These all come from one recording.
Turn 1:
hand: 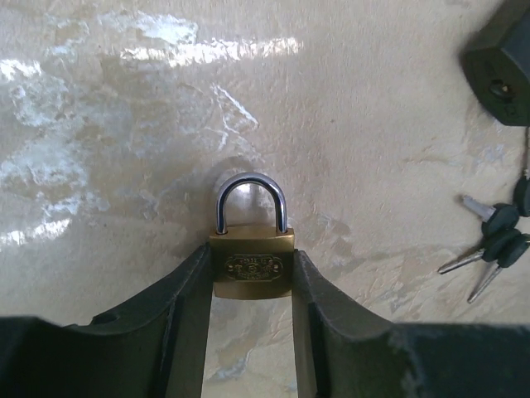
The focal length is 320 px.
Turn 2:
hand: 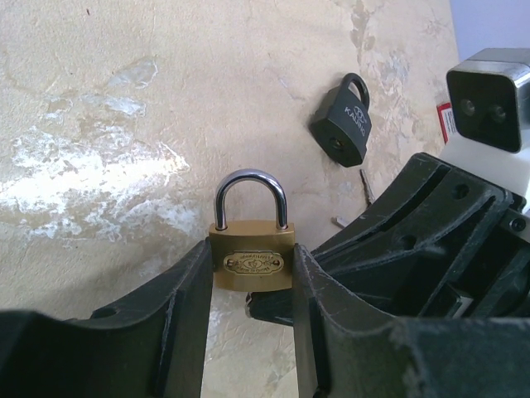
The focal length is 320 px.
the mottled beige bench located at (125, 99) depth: 0.179 m
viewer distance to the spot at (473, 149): 0.173 m
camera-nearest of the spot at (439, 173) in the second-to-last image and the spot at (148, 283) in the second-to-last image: The spot at (148, 283) in the second-to-last image
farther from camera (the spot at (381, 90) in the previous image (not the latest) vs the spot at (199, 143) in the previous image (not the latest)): The spot at (381, 90) in the previous image (not the latest)
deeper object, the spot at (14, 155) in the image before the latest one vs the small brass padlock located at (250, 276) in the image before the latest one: The small brass padlock located at (250, 276) in the image before the latest one
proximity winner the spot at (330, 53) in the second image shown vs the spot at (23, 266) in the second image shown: The spot at (23, 266) in the second image shown
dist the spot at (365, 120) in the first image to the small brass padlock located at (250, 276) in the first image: 0.094 m
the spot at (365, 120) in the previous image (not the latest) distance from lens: 0.161 m
